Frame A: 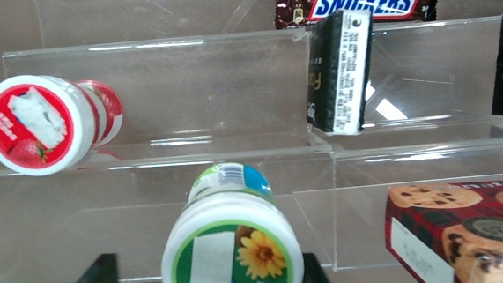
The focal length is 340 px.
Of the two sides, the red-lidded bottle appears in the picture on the left.
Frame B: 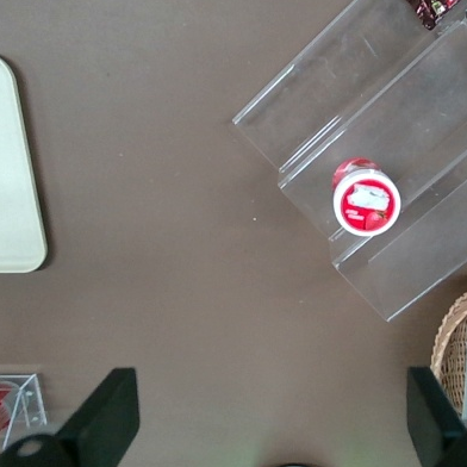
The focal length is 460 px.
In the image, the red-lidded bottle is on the right.
